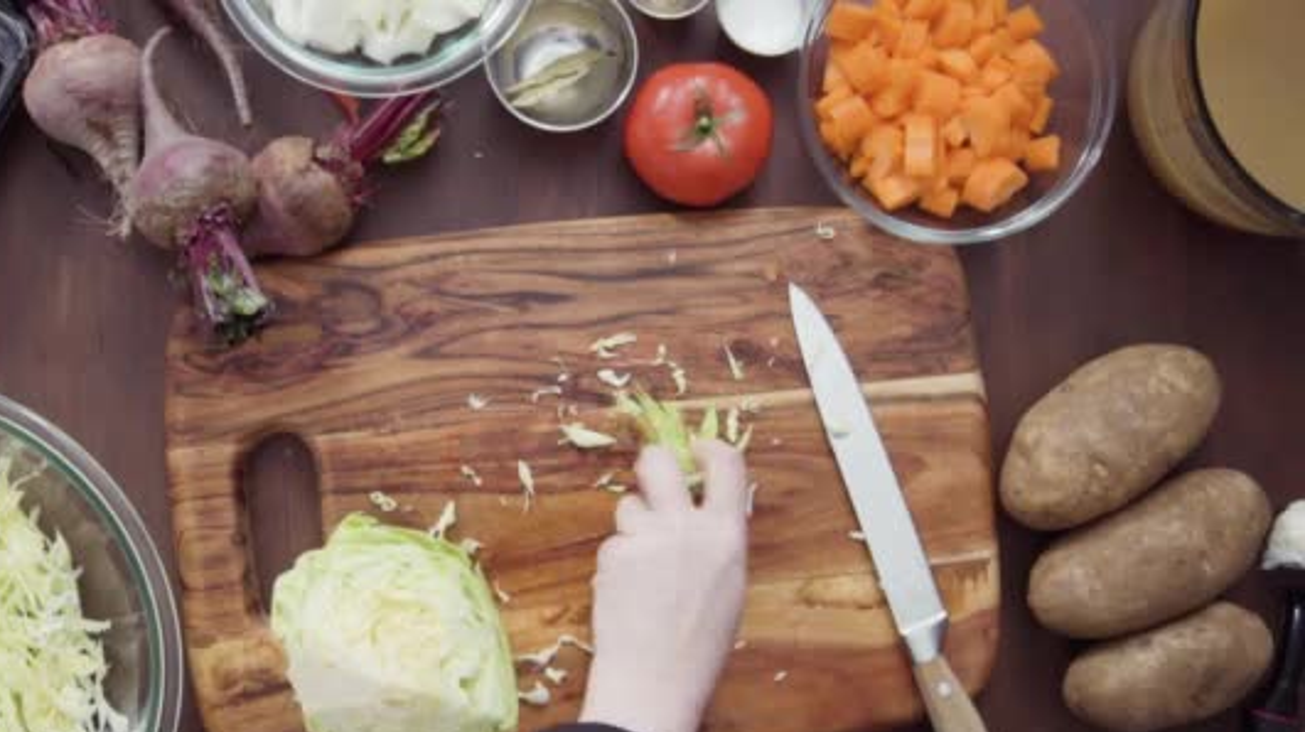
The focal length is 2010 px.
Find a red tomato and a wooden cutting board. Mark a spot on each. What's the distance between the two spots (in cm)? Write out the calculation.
Red tomato: at (699, 133), depth ~ 98.3 cm
Wooden cutting board: at (505, 342), depth ~ 101.8 cm
Difference in the image plane ~ 13.9 cm
Depth difference = 101.8 - 98.3 = 3.5 cm
Total distance = sqrt(difference in the image plane**2 + depth difference**2) = sqrt(13.9**2 + 3.5**2) = 14.3 cm
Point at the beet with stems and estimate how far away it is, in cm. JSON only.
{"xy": [197, 212], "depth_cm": 98.0}
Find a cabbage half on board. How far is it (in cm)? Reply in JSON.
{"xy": [396, 649], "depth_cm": 95.7}
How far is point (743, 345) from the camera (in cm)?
101.6
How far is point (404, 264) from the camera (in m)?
1.016
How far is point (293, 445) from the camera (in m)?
1.035
